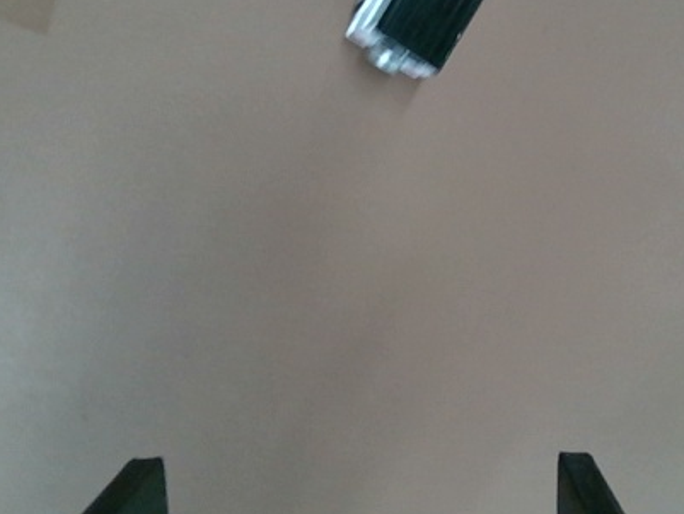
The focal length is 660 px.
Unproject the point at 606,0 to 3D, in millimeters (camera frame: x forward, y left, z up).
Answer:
(392, -166, 161)

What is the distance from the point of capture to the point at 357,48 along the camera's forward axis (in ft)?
1.240

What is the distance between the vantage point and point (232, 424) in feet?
1.543

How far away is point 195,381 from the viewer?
0.451 metres

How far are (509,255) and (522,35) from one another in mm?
150

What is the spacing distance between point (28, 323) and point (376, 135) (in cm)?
23.6

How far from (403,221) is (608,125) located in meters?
0.154

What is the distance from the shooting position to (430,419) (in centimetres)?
50.1

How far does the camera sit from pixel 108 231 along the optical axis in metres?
0.399

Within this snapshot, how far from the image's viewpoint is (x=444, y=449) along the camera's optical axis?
51.7 cm

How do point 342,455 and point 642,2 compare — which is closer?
point 642,2

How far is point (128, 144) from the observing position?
0.379m

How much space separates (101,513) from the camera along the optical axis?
0.132 meters

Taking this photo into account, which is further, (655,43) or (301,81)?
(655,43)

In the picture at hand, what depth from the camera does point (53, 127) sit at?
369 mm

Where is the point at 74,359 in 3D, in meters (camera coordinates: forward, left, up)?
(0.428, 0.164, -0.062)

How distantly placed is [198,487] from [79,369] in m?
0.124

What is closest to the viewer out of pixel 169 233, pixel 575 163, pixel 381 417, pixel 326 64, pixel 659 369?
pixel 326 64

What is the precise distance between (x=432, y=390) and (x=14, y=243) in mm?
290

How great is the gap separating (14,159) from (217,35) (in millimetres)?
129

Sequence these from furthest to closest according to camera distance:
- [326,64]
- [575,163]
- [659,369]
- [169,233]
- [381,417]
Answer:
1. [659,369]
2. [381,417]
3. [575,163]
4. [169,233]
5. [326,64]

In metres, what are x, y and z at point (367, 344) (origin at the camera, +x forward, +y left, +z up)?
(0.463, -0.019, -0.060)

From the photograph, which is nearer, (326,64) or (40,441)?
(326,64)
